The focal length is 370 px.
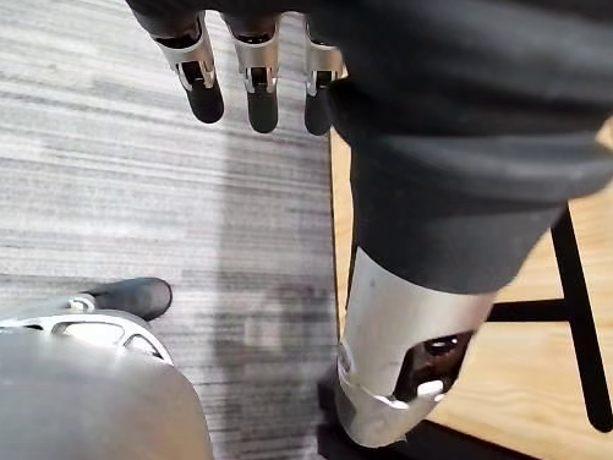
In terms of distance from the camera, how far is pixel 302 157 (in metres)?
0.719

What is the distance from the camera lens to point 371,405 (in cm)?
12.0

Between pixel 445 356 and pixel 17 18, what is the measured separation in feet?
2.759

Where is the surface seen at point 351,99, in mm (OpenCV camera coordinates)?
(9, -26, 72)

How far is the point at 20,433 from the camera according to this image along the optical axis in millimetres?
159

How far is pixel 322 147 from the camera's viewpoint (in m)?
0.740

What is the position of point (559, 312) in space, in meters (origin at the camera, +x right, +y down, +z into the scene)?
(0.203, 0.066, 0.303)

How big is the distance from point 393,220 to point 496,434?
0.358 m

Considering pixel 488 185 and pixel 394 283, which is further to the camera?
pixel 394 283

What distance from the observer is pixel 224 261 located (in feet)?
2.039

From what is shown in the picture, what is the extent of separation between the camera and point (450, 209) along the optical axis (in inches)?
2.73

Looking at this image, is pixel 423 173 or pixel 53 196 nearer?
pixel 423 173

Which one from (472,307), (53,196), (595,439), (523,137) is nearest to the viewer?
(523,137)

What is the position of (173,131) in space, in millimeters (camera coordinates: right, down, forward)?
(-238, -176, 649)

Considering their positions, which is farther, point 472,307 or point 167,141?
point 167,141

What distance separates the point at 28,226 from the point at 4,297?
0.346 feet

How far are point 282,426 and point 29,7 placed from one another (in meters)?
0.831

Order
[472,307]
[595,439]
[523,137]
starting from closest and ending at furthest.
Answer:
[523,137] < [472,307] < [595,439]

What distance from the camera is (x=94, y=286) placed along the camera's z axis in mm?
559

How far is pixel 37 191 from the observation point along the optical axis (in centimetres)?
56.1

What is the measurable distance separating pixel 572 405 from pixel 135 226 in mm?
581

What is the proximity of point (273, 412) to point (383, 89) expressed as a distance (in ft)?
2.049

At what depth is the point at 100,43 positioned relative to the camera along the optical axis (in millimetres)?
648
